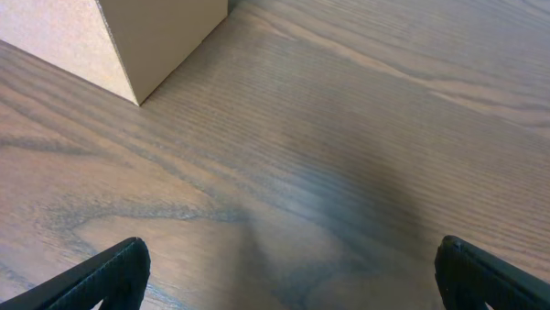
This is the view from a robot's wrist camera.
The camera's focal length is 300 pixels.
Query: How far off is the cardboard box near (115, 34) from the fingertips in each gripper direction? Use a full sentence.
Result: The three-part move needed to put the fingertips on the cardboard box is 10.2 centimetres to the left, 6.2 centimetres up and 11.3 centimetres forward.
